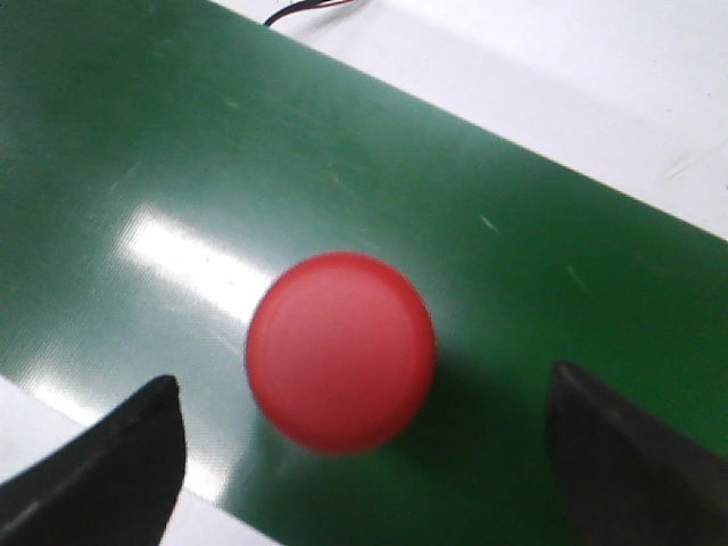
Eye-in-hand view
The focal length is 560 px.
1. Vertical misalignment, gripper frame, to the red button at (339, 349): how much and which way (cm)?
up: 1.6
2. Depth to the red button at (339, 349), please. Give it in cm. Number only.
10.9
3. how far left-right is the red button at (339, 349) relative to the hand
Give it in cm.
left: 0.6
